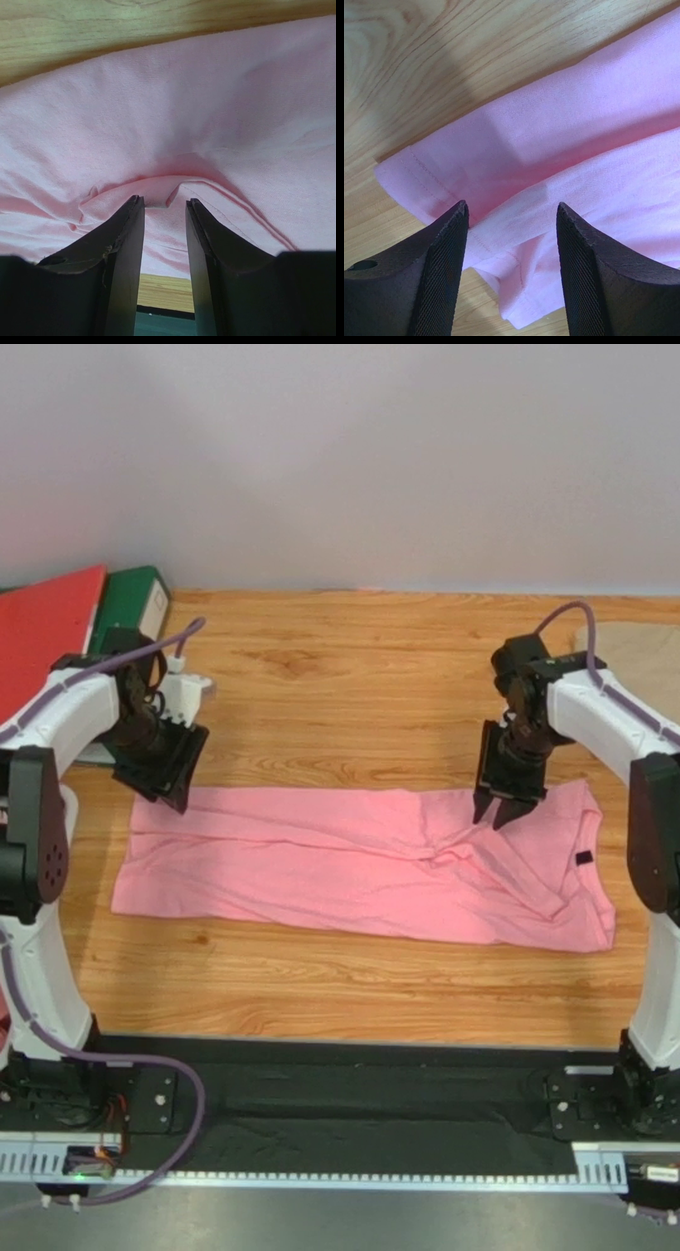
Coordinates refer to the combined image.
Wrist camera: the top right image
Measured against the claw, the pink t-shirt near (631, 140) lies right.
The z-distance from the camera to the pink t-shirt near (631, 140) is 166 mm.
